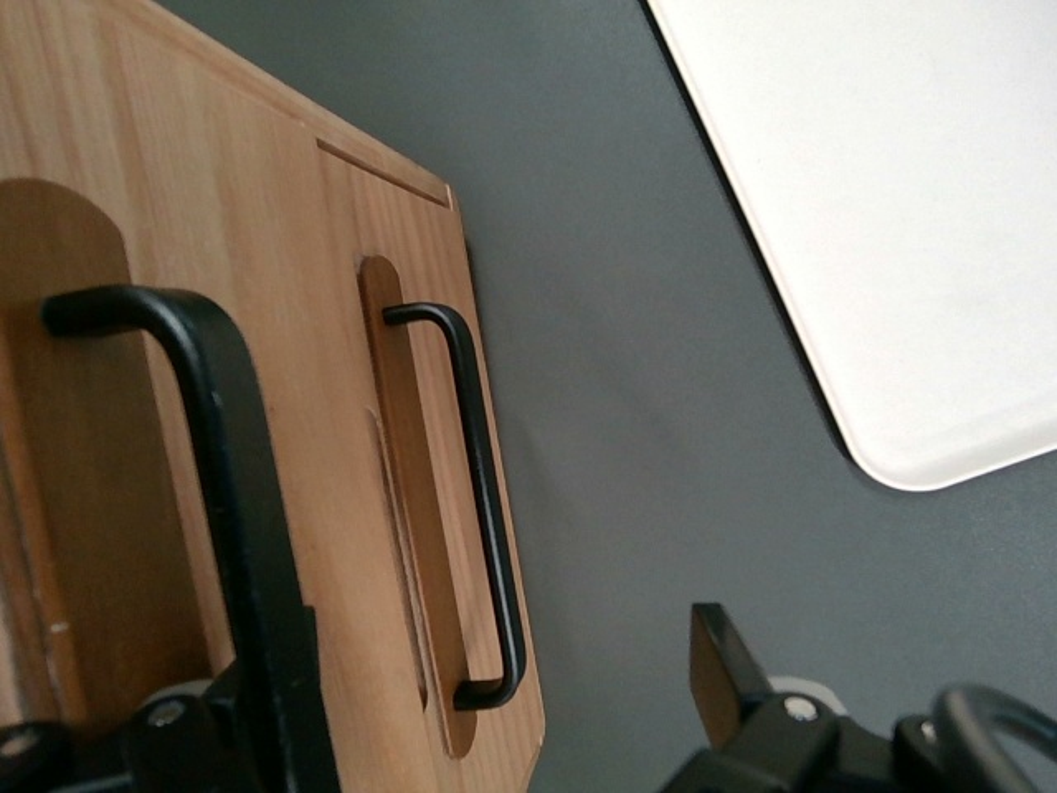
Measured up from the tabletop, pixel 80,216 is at 26.1 cm.
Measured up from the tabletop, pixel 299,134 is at 16.5 cm.
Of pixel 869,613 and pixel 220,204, pixel 220,204 is higher.
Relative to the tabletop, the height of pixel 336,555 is 19.6 cm.
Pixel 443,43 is 0.0 cm above the tabletop.
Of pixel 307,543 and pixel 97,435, pixel 97,435 is higher.
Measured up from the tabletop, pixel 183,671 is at 26.4 cm.
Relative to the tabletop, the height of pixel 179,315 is 27.6 cm.
